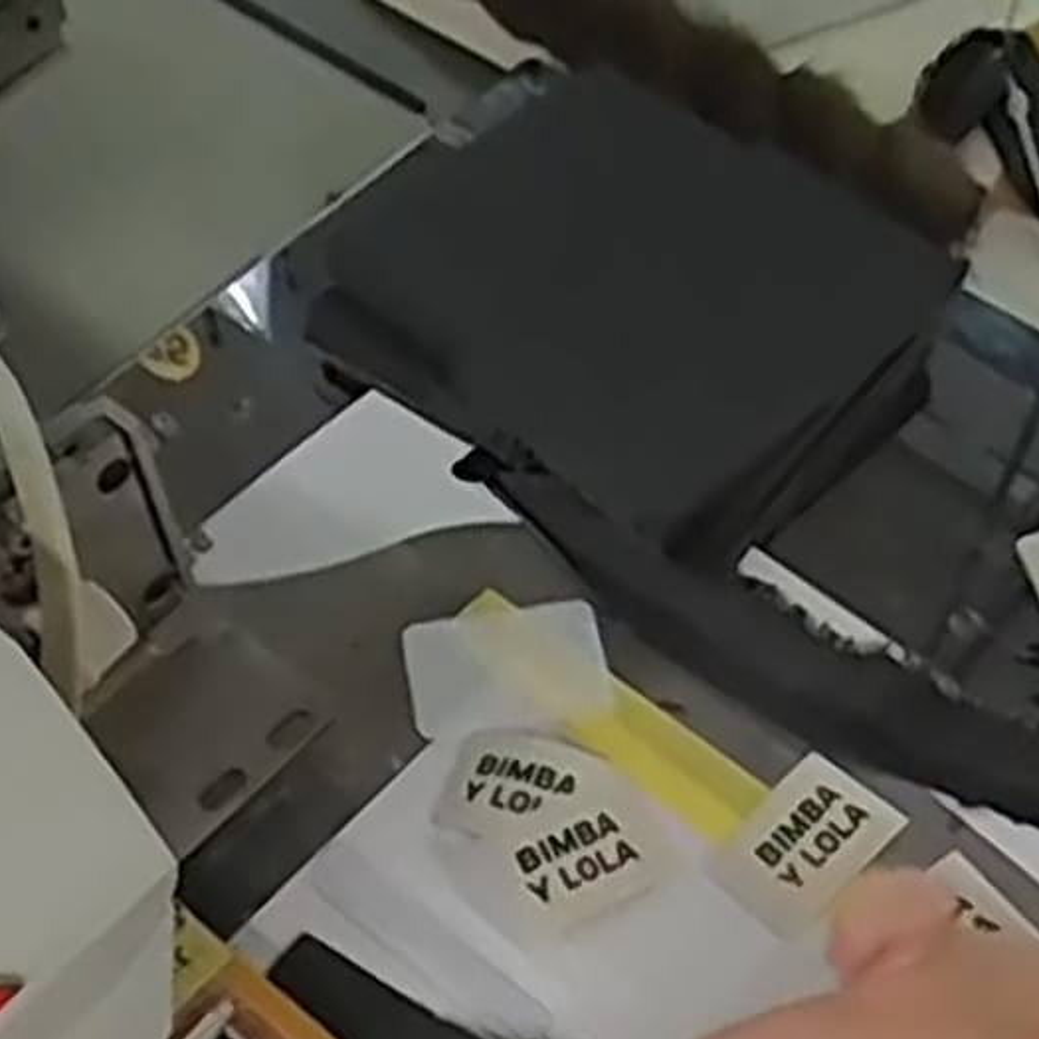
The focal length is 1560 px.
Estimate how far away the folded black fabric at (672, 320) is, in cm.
52.7
